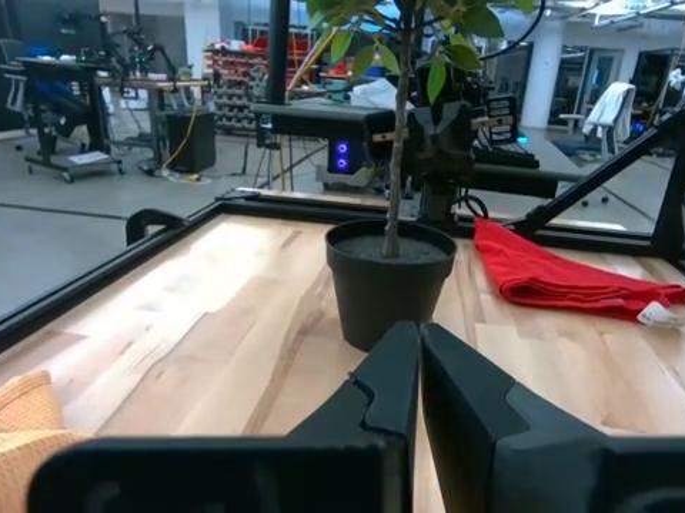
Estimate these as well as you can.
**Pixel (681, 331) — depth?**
0.534m.

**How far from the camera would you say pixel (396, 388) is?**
0.071m.

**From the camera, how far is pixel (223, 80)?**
4.707m.

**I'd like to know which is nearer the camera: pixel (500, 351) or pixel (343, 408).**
Pixel (343, 408).

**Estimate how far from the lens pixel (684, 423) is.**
0.389m.

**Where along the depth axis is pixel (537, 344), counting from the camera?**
0.507m.

